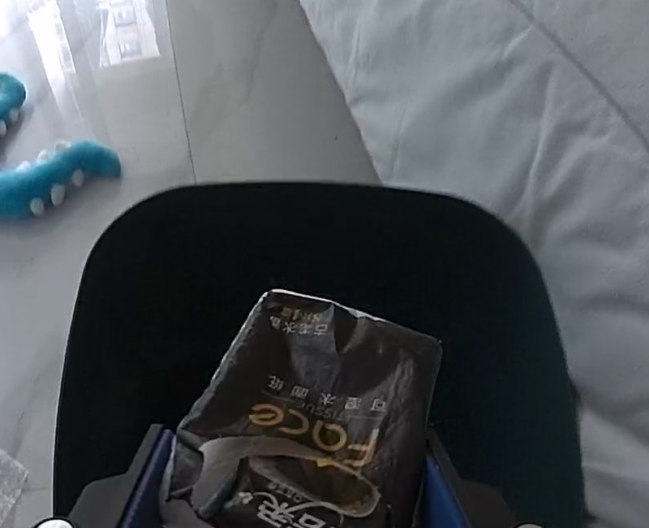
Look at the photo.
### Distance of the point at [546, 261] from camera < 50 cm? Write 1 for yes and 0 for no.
1

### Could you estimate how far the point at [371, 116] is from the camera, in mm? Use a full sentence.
The estimated depth of the point at [371, 116] from the camera is 369 mm.

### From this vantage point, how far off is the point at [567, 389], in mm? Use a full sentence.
The camera sees the point at [567, 389] at a depth of 207 mm.

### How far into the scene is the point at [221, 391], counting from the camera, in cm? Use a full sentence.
The distance from the camera to the point at [221, 391] is 11.3 cm.

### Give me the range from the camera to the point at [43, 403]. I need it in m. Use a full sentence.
In camera coordinates, the point at [43, 403] has a depth of 0.419 m.

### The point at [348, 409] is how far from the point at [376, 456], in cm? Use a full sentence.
The estimated distance from the point at [348, 409] to the point at [376, 456] is 1.4 cm.

